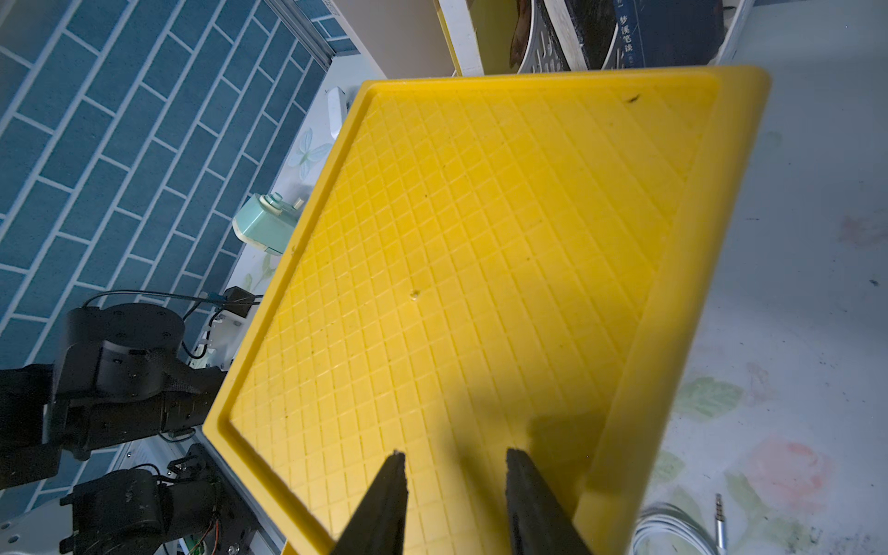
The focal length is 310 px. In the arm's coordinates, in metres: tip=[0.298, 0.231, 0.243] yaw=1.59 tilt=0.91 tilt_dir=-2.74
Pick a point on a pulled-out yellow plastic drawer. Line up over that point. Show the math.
Pulled-out yellow plastic drawer: pixel (479, 311)
Going straight down, the gripper lands at: (464, 461)
Gap right in the image ~ 0.008 m
Gap up in the image ~ 0.047 m
Image right, in the arm's axes = (cos(yaw), sin(yaw)) = (cos(1.59), sin(1.59)) = (-0.019, 1.000)
Image up, in the arm's axes = (-sin(yaw), cos(yaw)) = (-1.000, -0.019)
Move = gap right * image right + gap up * image up = 0.008 * (-0.019, 1.000) + 0.047 * (-1.000, -0.019) = (-0.047, 0.007) m
Target = tip + move = (0.298, 0.231) + (-0.047, 0.007) = (0.251, 0.238) m
Distance to move = sqrt((-0.047)**2 + 0.007**2) = 0.048 m
Lined up already (within 0.02 m)? 0.048 >= 0.02, so no
